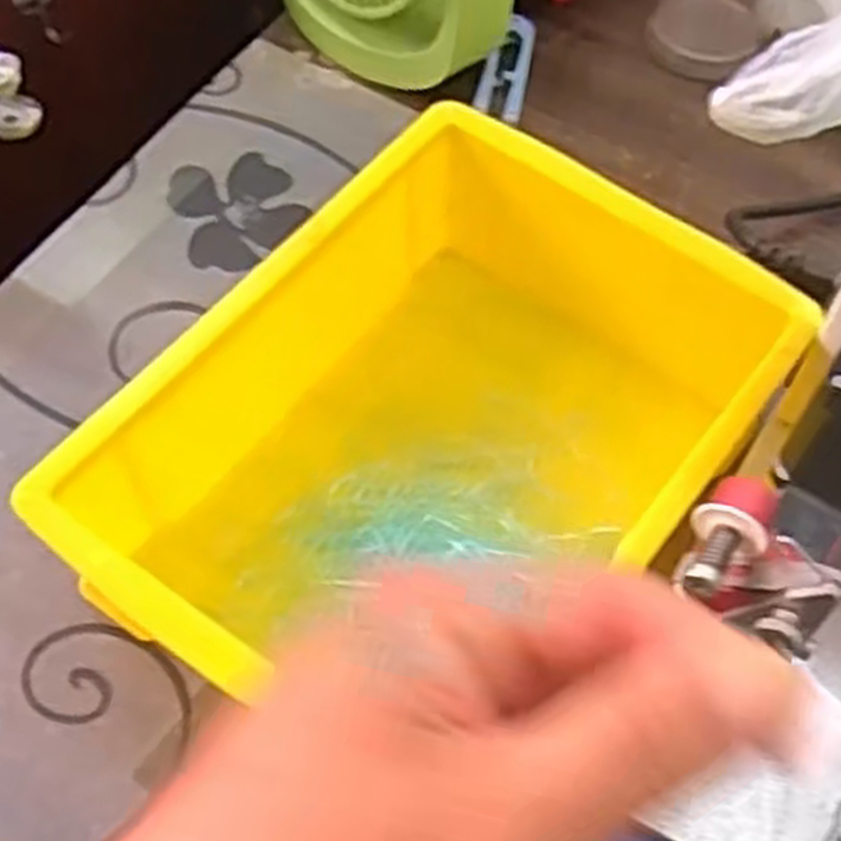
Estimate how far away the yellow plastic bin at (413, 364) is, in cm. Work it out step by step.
Endpoints: (188, 668), (682, 219)
True span ≈ 25.1 cm
Span in pixels = sqrt((682 - 188)^2 + (668 - 219)^2) = 668 px
Focal length ≈ 1080 px
Depth = focal length * true span / span in pixels = 1080 * 25.1 / 668 = 40.6 cm
